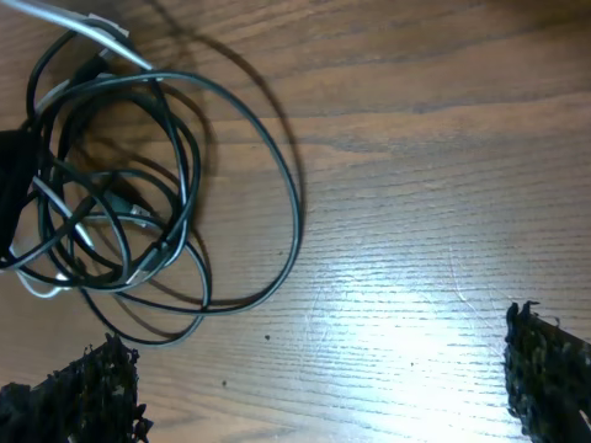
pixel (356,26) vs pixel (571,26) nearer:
Pixel (571,26)
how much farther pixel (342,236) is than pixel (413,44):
3.8 centimetres
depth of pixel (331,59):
21.0 centimetres
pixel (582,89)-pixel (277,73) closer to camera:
Pixel (582,89)
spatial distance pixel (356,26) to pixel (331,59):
2.0 centimetres
